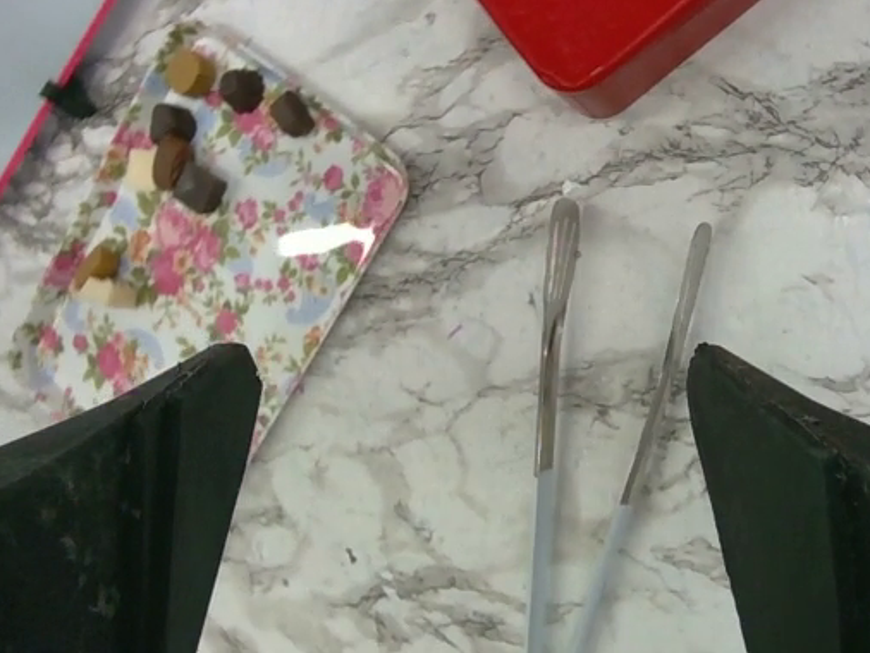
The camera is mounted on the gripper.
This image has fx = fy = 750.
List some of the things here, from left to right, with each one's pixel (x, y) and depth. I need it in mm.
brown candy cube: [102, 262]; 506 mm
brown candy cube: [165, 119]; 488 mm
brown candy cube: [172, 155]; 479 mm
brown candy cube: [188, 73]; 480 mm
brown candy cube: [196, 188]; 473 mm
brown candy cube: [241, 90]; 470 mm
brown candy cube: [293, 115]; 449 mm
floral tray: [301, 220]; 469 mm

